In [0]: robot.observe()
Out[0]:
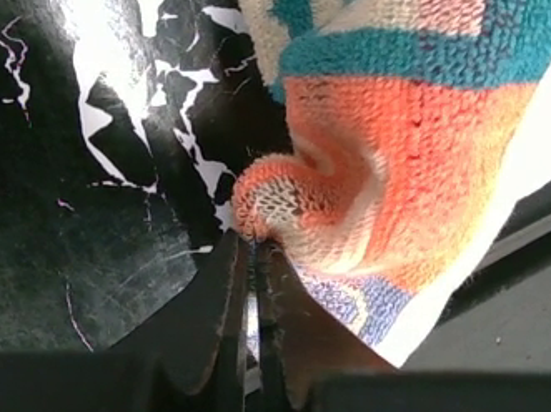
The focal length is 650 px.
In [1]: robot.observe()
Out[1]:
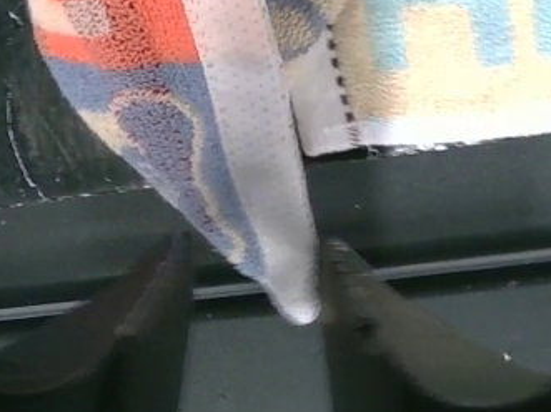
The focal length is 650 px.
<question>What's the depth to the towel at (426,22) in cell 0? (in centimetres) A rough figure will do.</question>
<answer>11 cm.</answer>
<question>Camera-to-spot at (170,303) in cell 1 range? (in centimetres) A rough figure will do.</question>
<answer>12 cm.</answer>
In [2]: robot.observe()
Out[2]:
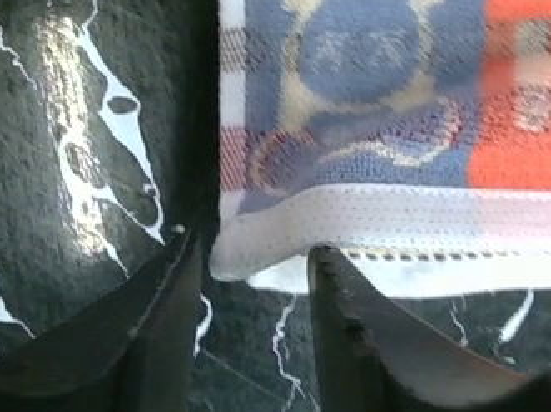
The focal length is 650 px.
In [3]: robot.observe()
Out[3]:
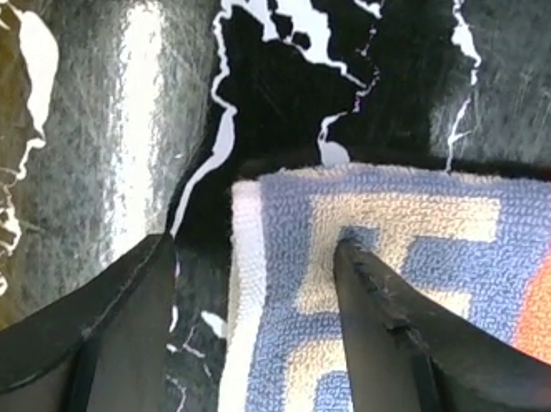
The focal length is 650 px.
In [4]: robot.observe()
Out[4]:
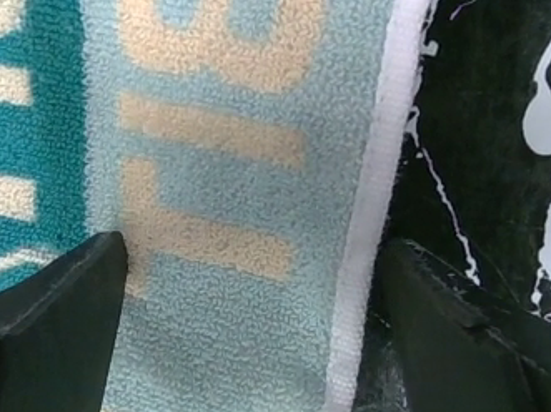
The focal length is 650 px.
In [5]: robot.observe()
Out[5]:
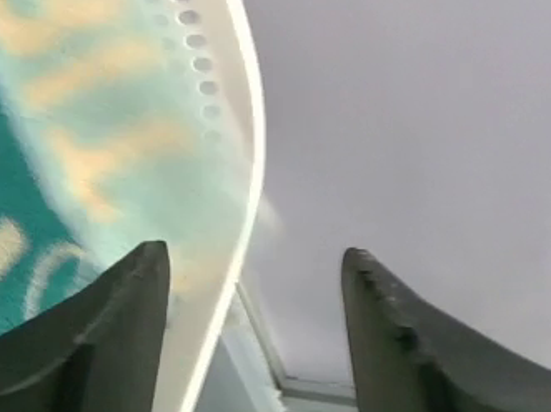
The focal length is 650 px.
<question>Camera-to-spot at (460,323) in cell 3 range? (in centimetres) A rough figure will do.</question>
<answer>10 cm.</answer>
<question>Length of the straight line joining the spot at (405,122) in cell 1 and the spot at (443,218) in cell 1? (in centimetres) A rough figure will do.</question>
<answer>3 cm.</answer>
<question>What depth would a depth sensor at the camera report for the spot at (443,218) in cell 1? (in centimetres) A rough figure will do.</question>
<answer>17 cm.</answer>
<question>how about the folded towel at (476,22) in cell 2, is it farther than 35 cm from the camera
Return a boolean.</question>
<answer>False</answer>
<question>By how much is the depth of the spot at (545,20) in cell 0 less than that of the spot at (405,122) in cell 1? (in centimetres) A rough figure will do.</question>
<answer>6 cm.</answer>
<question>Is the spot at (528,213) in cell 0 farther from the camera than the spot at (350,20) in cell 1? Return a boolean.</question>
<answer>True</answer>
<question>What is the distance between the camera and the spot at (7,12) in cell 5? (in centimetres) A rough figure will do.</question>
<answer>17 cm.</answer>
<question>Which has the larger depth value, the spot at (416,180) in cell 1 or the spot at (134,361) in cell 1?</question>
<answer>The spot at (416,180) in cell 1.</answer>
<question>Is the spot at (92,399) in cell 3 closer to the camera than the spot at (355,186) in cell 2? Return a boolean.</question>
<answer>True</answer>
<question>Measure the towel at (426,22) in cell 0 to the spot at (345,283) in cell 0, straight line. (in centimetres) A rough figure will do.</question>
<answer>6 cm.</answer>
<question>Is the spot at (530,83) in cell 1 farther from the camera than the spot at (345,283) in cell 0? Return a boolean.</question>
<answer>True</answer>
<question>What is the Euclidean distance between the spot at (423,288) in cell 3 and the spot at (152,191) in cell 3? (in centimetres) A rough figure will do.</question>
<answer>7 cm.</answer>
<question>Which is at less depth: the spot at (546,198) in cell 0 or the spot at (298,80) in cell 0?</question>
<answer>The spot at (298,80) in cell 0.</answer>
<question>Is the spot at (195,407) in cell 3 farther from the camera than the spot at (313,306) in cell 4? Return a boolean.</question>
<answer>True</answer>
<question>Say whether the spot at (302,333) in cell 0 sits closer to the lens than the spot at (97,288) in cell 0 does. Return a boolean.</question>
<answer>True</answer>
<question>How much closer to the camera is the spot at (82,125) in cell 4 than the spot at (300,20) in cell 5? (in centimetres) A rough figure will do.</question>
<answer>19 cm.</answer>
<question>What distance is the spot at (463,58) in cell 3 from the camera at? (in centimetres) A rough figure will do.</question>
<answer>14 cm.</answer>
